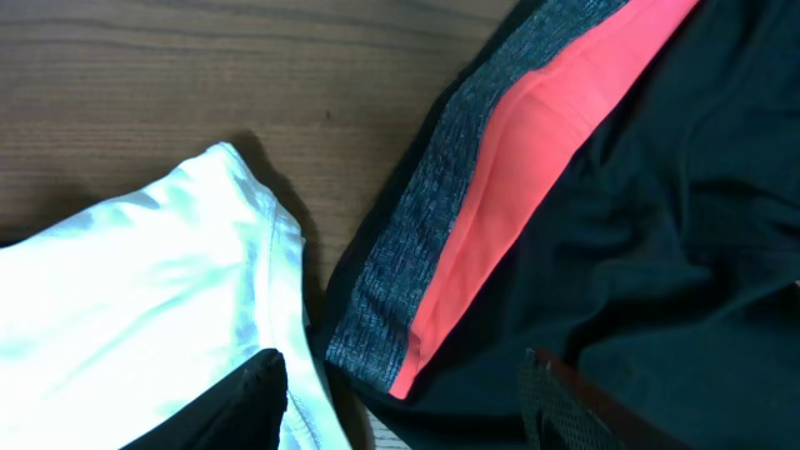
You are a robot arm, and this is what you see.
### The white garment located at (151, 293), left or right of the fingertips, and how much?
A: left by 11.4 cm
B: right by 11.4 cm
A

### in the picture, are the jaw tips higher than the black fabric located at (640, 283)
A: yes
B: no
B

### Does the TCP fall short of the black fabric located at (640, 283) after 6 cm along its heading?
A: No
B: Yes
B

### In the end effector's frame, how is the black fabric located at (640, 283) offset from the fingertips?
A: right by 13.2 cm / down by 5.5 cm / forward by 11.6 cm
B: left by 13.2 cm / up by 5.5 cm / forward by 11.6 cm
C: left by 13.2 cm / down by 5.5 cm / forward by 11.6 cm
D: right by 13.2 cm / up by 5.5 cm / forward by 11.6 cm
A

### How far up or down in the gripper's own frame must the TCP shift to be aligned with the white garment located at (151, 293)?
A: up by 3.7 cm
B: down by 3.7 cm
B

